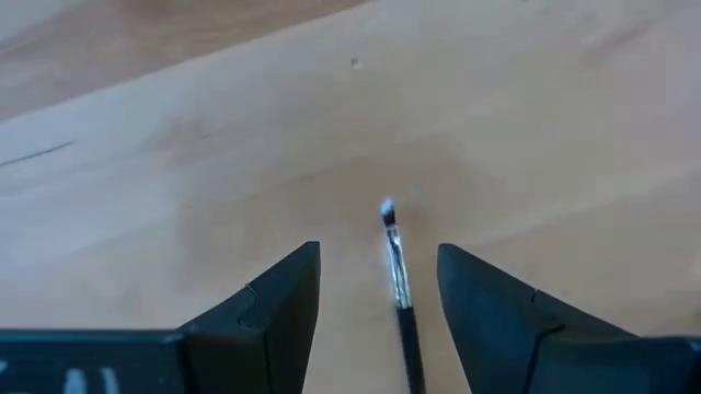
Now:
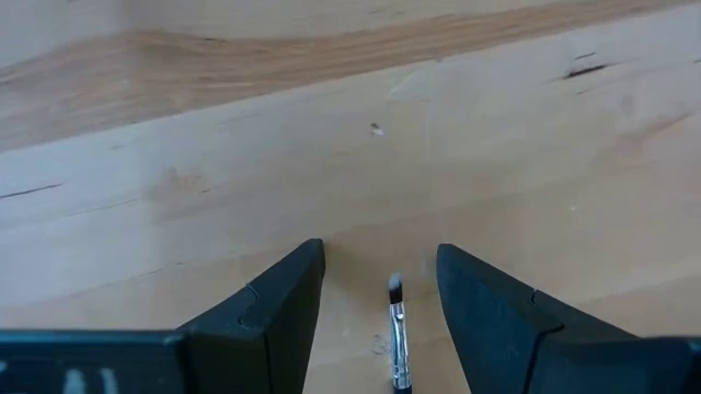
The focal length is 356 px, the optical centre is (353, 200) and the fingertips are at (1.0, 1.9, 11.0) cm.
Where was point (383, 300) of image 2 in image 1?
[378, 224]
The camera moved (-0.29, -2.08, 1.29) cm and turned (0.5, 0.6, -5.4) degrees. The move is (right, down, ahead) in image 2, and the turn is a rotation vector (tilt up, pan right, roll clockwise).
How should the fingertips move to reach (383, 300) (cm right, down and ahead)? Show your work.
In image 1: (378, 224)
Lens distortion: small
Corrected for the turn = (378, 224) rotated by (-0.5, -0.6, 5.4) degrees = (372, 229)
Parallax in y = 229 - 300 = -71 px
Pixels from centre = 229 - 200 = 29 px
Depth = (focal length × move down - pixels from centre × move ahead) / parallax = (356 × (-2.08) - 29 × 1.29) / (-71) = (-740.48 - 37.41) / (-71) = -777.89 / (-71) = 11.0 cm
Right of the camera = (x - centre x) × depth / focal length = (383 - 353) × 11.0 / 356 = 0.9 cm
Down from the camera = (y - centre y) × depth / focal length = (300 - 200) × 11.0 / 356 = 3.1 cm
From the fingertips = (right, down, depth) - fingertips = (0.9, 3.1, 11.0) - (1.0, 1.9, 11.0) = (-0.1, 1.2, 0.0) cm
If I closed now, would that point be between the fingertips? maybe
